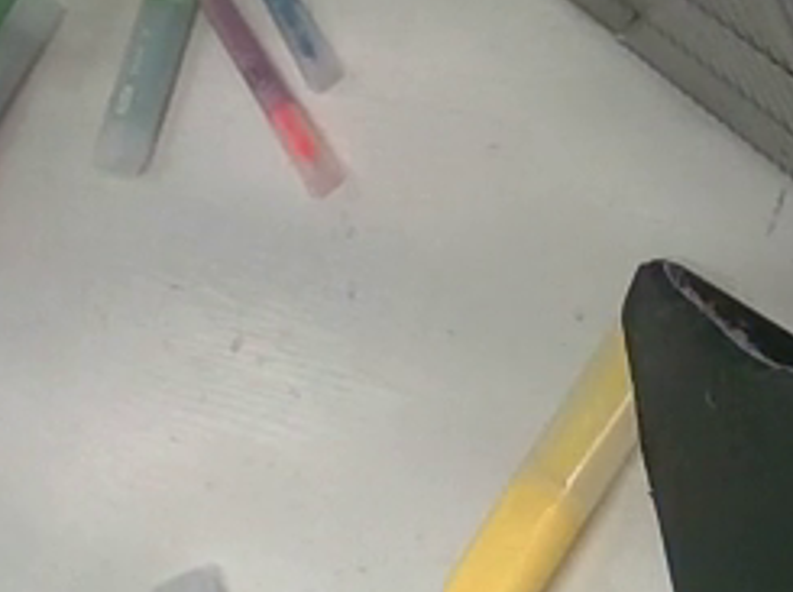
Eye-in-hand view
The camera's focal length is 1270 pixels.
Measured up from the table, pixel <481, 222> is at 0 millimetres.
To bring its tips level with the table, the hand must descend 236 millimetres.
